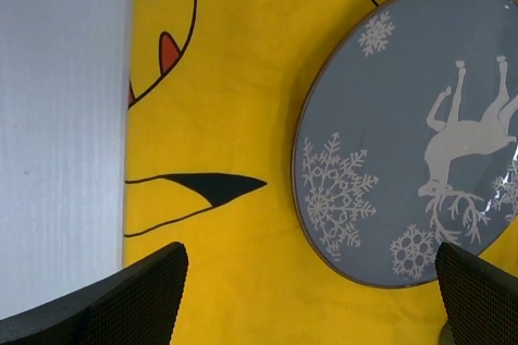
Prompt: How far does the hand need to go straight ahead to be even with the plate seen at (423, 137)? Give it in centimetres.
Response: About 14.1 centimetres

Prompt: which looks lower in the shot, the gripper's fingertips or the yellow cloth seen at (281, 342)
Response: The yellow cloth seen at (281, 342)

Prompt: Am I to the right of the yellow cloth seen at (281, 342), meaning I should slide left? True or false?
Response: True

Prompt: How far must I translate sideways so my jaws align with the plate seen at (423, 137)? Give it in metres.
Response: Right by 0.077 metres

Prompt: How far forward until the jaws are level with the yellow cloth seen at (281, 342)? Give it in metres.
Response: About 0.043 metres

